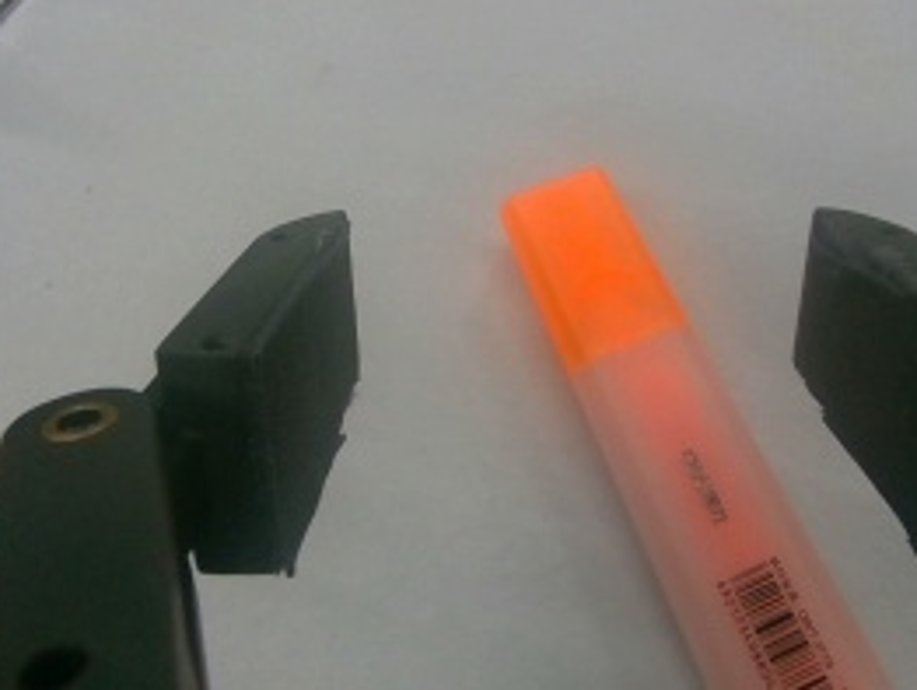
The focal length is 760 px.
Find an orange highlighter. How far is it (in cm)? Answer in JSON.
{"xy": [768, 628], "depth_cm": 11.4}
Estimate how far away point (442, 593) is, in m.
0.133
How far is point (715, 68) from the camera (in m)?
0.190
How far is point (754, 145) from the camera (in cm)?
17.7
